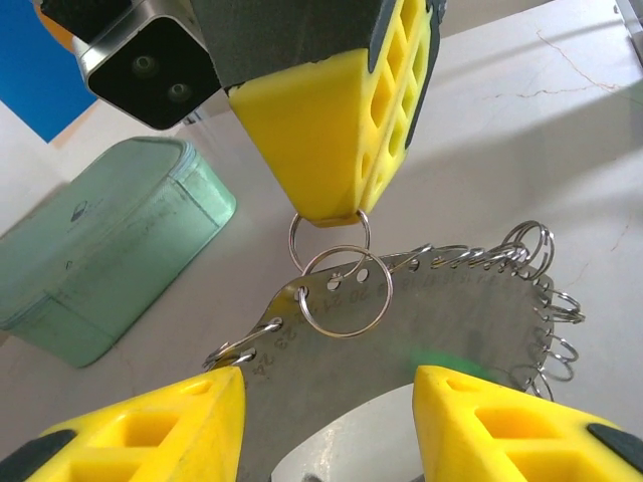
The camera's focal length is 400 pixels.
1. Check whether the distance from the camera to pixel (199, 436) exceeds 1.8 inches. (yes/no)
Yes.
2. Tell me the distance between the camera and pixel (522, 171). Say it as you would aloud.
Twelve inches.
3. Which one is farther, camera-wise: pixel (507, 443) or pixel (58, 332)?
Pixel (58, 332).
4. Tell me the distance from the viewpoint to pixel (87, 384). Say it as you would aloud.
Fifteen inches.
5. How far from pixel (98, 383) is pixel (58, 332)? Say it as you would aloud.
Two inches.
6. Depth estimate for pixel (98, 383), please. Say it as you would aloud.
Fourteen inches.
